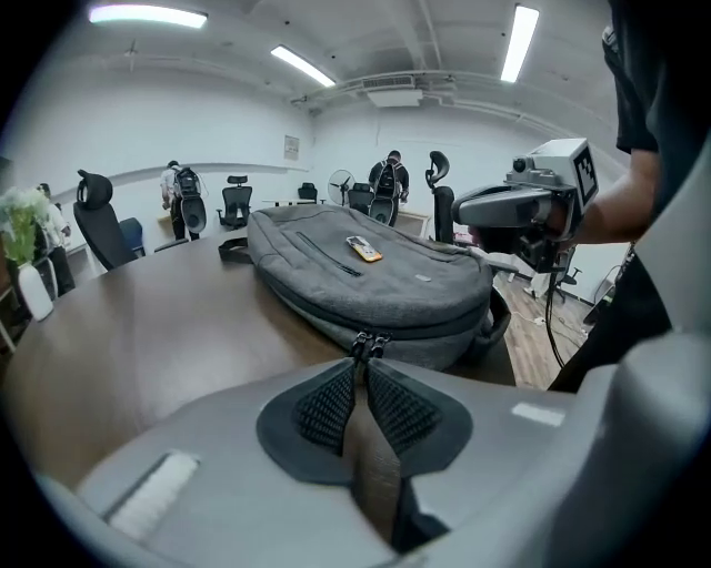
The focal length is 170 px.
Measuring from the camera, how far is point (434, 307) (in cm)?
11.4

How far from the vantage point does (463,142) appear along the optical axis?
2145mm

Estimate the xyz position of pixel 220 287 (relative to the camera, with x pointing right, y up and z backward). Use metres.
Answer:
(-0.202, -0.013, -0.207)

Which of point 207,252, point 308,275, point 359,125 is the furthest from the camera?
point 359,125

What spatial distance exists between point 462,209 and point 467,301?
0.083 meters

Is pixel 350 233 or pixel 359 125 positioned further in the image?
pixel 359 125

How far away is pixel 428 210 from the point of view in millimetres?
2902

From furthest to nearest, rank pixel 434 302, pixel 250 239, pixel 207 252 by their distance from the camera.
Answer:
pixel 207 252, pixel 250 239, pixel 434 302

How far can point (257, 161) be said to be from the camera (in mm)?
2545

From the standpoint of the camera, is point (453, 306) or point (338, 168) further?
point (338, 168)

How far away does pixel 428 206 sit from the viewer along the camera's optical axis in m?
2.877

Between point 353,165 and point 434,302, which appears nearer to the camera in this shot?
point 434,302

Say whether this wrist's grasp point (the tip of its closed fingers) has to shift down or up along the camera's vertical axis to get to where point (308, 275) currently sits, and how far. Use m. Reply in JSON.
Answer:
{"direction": "up", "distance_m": 0.057}

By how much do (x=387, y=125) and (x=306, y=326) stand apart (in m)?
4.004

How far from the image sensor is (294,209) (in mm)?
337

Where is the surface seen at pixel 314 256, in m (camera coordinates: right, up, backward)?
(-0.062, 0.032, -0.238)

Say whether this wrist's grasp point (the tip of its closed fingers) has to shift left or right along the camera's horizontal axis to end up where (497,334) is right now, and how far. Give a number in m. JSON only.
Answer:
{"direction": "right", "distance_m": 0.128}

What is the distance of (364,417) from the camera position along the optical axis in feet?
0.318

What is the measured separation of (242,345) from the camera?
0.440ft

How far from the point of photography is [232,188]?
2.047 meters

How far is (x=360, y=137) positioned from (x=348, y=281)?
407.2cm

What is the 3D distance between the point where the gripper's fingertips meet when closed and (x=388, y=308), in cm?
3.6

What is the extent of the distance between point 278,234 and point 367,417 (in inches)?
10.75

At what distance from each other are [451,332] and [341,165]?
13.661ft

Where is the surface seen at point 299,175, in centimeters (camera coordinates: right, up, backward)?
(-140.1, 249.5, -355.6)

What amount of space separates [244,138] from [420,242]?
146.00 inches

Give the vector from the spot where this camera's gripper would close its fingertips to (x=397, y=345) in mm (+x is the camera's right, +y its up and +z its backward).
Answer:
(22, 3, -9)
